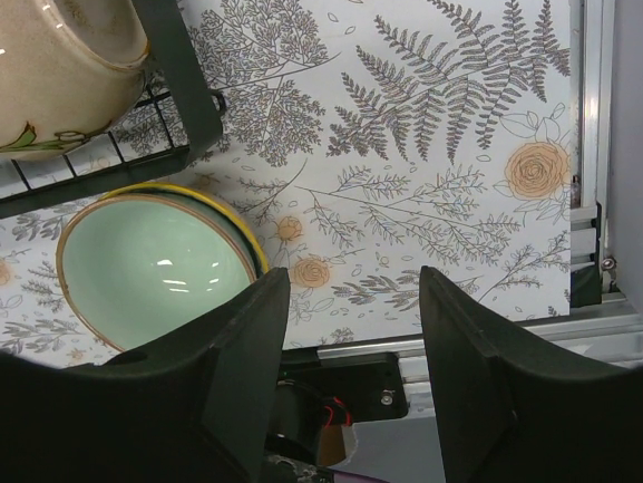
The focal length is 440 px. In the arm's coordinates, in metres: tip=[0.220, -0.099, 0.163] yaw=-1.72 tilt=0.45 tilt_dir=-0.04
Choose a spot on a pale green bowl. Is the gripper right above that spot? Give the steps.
Pale green bowl: pixel (145, 264)
Spot straight below the gripper: (368, 153)
Gap right in the image ~ -0.143 m
Gap up in the image ~ -0.064 m
Image right, in the arm's axes = (cos(yaw), sin(yaw)) = (cos(-1.72), sin(-1.72)) = (-0.149, -0.989)
Image up, in the arm's axes = (-sin(yaw), cos(yaw)) = (0.989, -0.149)
Move = gap right * image right + gap up * image up = -0.143 * (-0.149, -0.989) + (-0.064) * (0.989, -0.149) = (-0.042, 0.151) m
Target = tip + move = (0.220, -0.099) + (-0.042, 0.151) = (0.178, 0.052) m
Length of the move = sqrt((-0.042)**2 + 0.151**2) = 0.157 m
Lined up (within 0.02 m)? 0.157 >= 0.02, so no
